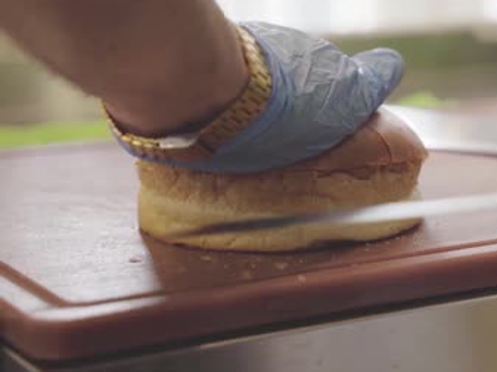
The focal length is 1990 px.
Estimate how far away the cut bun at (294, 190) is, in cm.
103.5
